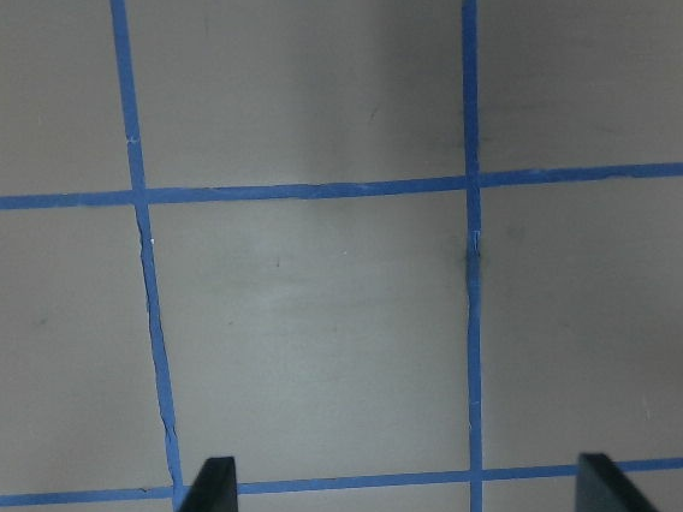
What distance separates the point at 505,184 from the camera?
15.93 inches

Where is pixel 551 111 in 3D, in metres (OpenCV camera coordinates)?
(0.150, -0.104, 0.395)

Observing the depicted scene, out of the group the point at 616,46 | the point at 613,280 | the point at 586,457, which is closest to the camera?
the point at 586,457

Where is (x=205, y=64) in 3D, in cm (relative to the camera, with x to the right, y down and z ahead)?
(-9.5, -13.3, 39.2)

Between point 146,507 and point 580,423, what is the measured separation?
14.12 inches

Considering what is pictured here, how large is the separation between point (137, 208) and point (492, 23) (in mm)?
284

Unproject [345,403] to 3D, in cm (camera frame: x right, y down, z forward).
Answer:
(0.3, 11.6, 43.6)

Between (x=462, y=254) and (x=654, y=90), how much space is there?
17.9cm

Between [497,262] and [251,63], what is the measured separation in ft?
0.749

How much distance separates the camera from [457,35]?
0.387m

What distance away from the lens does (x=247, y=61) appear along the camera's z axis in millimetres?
391

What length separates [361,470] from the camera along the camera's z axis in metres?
0.447

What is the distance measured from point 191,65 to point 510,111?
0.226m

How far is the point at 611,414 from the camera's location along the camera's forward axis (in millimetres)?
437

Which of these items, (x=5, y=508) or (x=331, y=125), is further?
(x=5, y=508)

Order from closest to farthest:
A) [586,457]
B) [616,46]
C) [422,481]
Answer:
[586,457], [616,46], [422,481]

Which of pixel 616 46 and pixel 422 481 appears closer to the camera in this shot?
pixel 616 46

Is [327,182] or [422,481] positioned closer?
[327,182]

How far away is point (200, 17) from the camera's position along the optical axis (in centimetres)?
38.6

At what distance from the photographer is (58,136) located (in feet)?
1.318

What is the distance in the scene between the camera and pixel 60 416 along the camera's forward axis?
1.446ft

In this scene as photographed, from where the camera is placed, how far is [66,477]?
1.477ft

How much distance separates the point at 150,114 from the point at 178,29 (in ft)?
0.201
